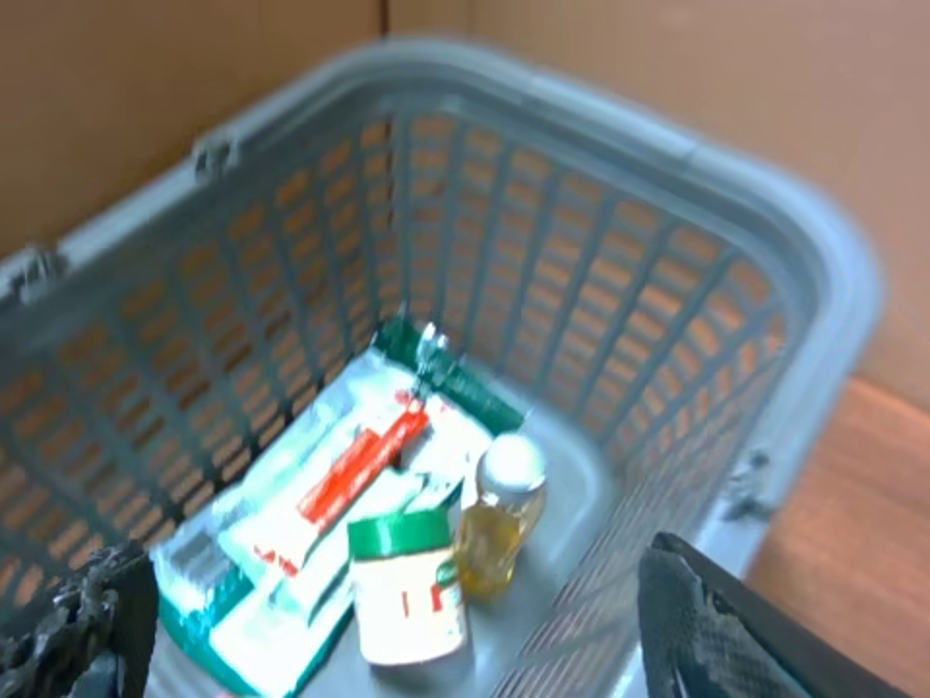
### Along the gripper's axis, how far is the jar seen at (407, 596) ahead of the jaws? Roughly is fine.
about 18 cm

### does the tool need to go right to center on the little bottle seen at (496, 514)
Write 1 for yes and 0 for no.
1

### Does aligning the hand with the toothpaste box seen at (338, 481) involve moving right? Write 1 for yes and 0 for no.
0

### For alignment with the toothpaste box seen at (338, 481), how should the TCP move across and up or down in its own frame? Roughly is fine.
4 cm to the left, then 20 cm down

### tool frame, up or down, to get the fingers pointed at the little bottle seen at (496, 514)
down

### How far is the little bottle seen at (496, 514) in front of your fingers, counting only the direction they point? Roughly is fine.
about 20 cm

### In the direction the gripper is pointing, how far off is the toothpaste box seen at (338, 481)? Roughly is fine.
about 27 cm

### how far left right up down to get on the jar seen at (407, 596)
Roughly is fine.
0 cm to the right, then 20 cm down

